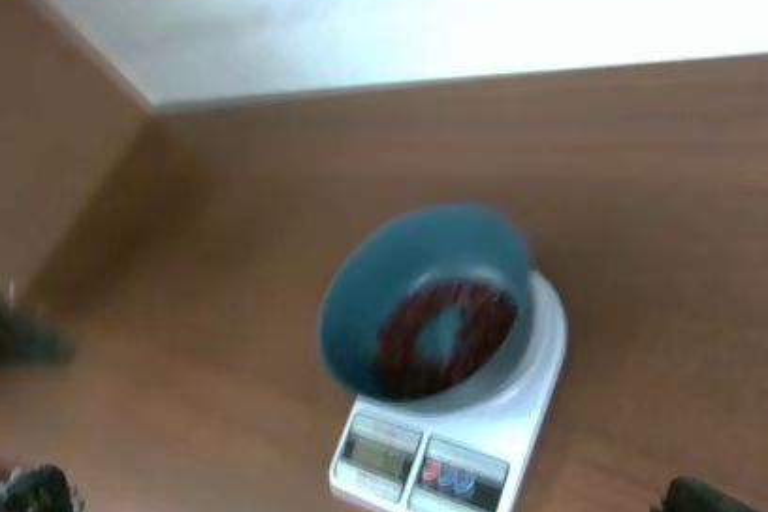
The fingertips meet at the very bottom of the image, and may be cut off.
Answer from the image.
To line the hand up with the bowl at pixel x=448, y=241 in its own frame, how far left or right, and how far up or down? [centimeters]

6.0 centimetres to the right / 10.6 centimetres down

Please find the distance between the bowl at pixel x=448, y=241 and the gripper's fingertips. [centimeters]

approximately 40.9 centimetres

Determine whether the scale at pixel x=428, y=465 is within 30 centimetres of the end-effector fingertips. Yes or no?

no

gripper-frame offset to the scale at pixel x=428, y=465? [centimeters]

4.0 centimetres to the right / 24.5 centimetres down / 28.6 centimetres forward

